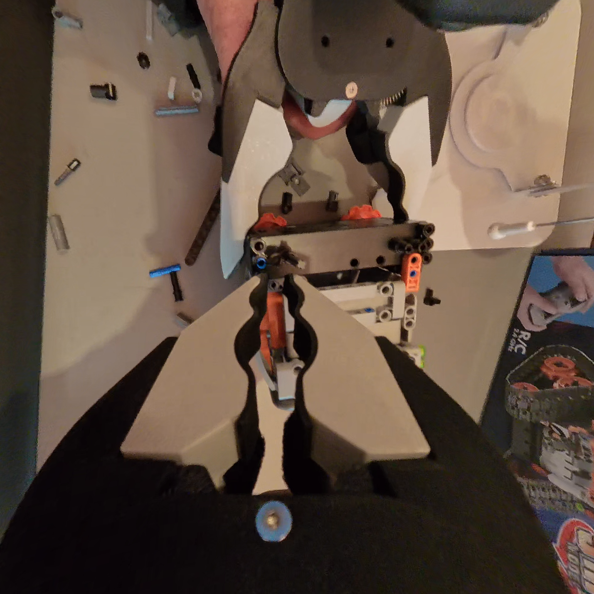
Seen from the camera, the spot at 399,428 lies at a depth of 69 mm.
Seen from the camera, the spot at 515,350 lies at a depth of 322 mm.
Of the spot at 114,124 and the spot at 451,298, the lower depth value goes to the spot at 114,124.
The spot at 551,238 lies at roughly 333 mm from the camera.
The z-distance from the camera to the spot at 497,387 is 329 mm.
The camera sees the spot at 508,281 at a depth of 326 mm.
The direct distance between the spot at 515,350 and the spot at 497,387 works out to 41 mm.
